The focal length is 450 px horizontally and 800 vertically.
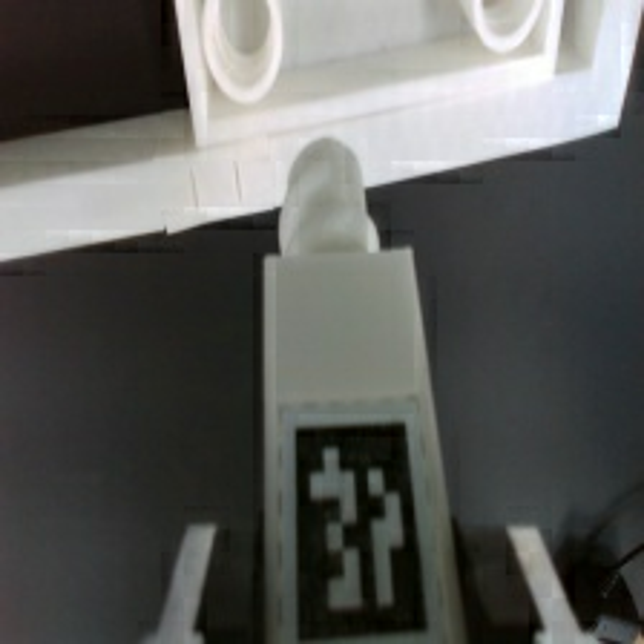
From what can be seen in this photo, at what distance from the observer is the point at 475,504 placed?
14.05 inches

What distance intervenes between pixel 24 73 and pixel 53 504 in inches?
6.68

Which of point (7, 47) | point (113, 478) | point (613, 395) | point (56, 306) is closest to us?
point (7, 47)

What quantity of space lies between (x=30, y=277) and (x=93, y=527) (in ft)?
0.387

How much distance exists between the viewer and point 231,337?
27.8cm

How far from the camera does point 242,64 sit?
211 mm

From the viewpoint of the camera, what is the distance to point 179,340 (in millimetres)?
273

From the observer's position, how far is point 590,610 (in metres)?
0.390

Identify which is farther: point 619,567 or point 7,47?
point 619,567

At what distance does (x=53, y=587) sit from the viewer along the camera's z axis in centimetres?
33.4

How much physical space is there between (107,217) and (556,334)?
27.6 cm

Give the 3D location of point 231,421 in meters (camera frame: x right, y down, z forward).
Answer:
(-0.063, 0.039, 0.300)

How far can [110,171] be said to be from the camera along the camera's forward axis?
8.04 inches

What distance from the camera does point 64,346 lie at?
265 millimetres

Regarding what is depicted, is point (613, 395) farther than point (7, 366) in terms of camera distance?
Yes

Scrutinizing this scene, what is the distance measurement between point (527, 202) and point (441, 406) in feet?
0.313

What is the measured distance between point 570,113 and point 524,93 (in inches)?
1.02

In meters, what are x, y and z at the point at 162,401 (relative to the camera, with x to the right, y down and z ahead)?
(-0.104, 0.030, 0.287)

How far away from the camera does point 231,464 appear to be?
31.4 centimetres

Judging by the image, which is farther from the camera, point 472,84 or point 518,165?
point 518,165

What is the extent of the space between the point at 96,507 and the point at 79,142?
0.158m

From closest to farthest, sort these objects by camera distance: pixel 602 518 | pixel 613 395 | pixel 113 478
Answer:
pixel 113 478 → pixel 613 395 → pixel 602 518

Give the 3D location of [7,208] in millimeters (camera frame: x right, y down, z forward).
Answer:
(-142, -27, 203)
